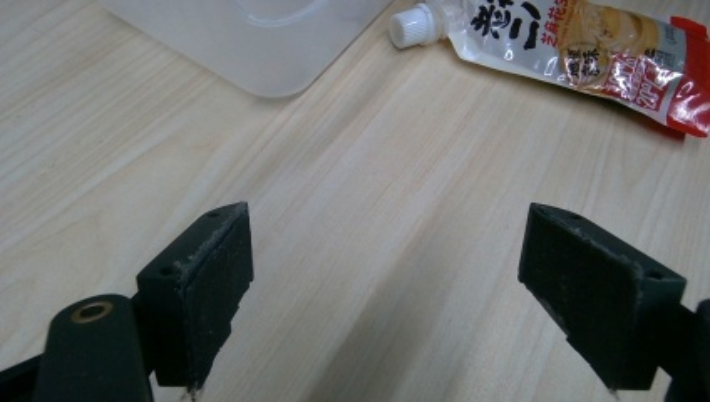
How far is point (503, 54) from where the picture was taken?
190 millimetres

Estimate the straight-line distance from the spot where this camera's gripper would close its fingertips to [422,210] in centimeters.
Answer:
4.9

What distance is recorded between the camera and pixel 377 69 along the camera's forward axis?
192mm

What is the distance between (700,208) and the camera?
0.169 meters

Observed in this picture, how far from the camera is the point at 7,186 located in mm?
148

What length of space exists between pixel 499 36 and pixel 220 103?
0.148m

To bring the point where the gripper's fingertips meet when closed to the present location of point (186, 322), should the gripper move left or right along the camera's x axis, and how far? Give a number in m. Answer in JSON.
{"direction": "left", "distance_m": 0.040}

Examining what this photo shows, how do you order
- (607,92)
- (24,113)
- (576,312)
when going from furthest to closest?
(607,92) > (24,113) > (576,312)

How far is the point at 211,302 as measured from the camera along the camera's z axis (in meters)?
0.075

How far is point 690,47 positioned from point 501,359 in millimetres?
191

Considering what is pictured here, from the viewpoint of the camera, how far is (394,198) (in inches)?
6.27

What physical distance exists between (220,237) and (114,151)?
0.377 ft

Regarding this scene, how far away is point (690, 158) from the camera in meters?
0.182

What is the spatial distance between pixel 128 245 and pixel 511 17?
0.214 m

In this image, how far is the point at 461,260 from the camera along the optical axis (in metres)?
0.149

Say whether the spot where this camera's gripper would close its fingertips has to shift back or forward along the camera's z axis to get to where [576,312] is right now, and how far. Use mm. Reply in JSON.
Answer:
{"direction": "back", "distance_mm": 40}

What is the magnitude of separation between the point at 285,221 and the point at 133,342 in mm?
95

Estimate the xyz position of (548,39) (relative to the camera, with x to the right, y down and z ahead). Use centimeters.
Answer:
(10.2, -8.5, 19.0)

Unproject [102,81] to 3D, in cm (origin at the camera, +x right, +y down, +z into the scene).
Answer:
(-12.2, -5.8, 17.5)

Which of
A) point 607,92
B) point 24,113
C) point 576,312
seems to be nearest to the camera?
point 576,312

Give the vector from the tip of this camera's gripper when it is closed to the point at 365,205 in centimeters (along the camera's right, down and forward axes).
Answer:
(-0.5, -0.6, 4.3)

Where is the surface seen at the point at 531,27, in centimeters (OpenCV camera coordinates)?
(9.4, -9.2, 19.2)

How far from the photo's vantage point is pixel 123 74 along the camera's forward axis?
0.583ft

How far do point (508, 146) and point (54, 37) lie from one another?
23.6 centimetres

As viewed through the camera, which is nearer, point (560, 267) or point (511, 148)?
point (560, 267)

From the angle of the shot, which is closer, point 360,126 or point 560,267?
point 560,267
